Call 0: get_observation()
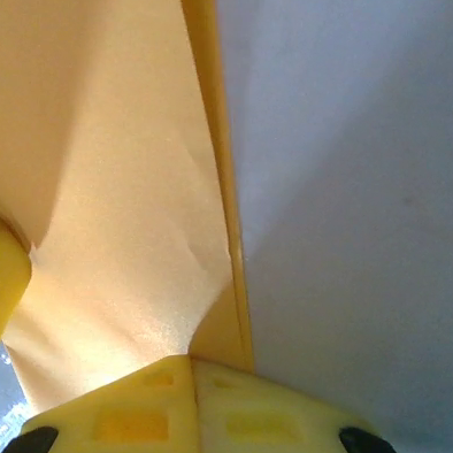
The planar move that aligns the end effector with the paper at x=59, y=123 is 0.02 meters left and 0.05 meters up.
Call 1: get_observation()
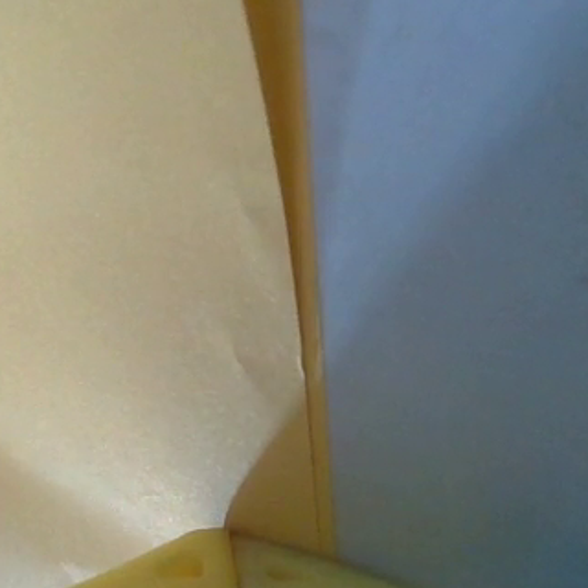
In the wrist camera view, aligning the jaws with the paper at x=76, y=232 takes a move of 0.02 meters left and 0.04 meters up.
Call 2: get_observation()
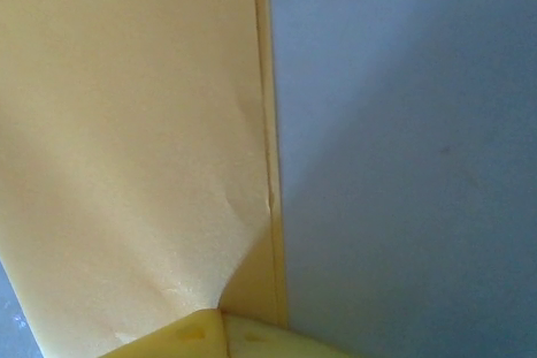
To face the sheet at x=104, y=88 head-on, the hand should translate 0.02 meters left and 0.05 meters up.
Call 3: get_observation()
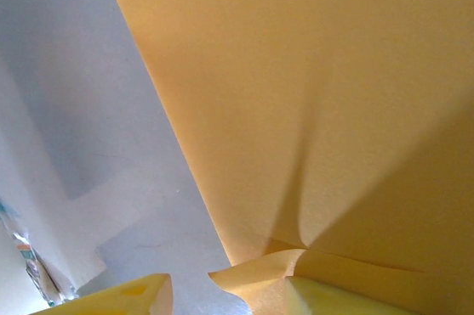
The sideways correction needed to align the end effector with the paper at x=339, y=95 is 0.02 meters right.
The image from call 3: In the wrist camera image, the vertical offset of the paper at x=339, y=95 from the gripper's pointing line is 0.06 meters up.
